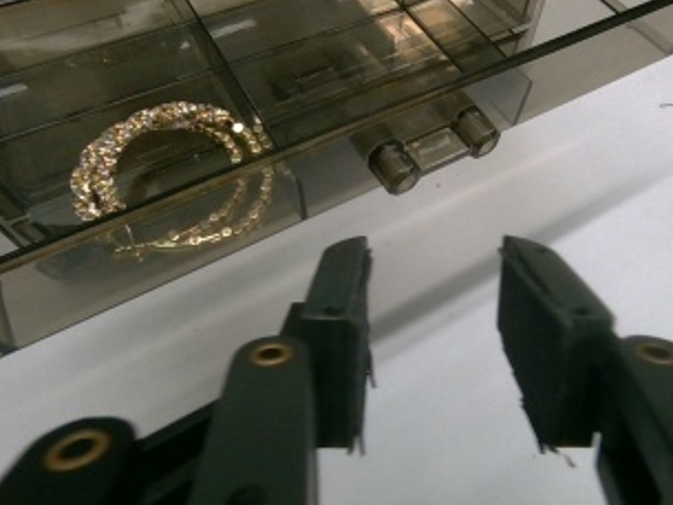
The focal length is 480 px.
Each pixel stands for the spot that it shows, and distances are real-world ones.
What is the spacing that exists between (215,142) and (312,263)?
0.074 metres

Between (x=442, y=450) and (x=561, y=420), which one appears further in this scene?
(x=442, y=450)

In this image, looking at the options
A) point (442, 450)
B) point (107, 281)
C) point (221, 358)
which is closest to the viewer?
point (107, 281)

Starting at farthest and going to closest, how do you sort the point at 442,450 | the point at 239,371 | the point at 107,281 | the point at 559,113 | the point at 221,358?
the point at 559,113
the point at 221,358
the point at 442,450
the point at 107,281
the point at 239,371

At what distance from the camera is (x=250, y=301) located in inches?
7.55

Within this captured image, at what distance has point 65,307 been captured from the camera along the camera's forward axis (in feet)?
0.354

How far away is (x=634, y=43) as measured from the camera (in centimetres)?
13.8

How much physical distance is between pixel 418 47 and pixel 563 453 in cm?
17.0

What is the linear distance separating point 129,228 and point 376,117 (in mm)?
57

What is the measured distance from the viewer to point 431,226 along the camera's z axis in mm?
206

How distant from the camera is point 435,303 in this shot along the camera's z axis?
187mm

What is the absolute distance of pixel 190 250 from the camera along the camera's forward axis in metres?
0.114

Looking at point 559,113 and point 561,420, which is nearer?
point 561,420

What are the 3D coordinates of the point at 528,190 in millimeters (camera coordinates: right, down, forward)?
(89, -29, 213)

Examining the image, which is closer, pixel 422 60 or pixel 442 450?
pixel 442 450

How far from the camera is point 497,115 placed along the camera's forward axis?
133mm

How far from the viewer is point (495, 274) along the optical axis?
0.630ft

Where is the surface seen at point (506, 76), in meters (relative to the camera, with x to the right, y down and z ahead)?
(0.044, -0.046, 0.118)

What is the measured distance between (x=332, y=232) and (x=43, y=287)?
0.400 ft

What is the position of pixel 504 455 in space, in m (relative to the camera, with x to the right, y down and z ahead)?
(0.057, 0.069, 0.157)

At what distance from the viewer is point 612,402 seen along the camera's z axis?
0.066 m

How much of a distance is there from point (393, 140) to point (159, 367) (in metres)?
0.122

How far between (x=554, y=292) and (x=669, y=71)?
0.258 m
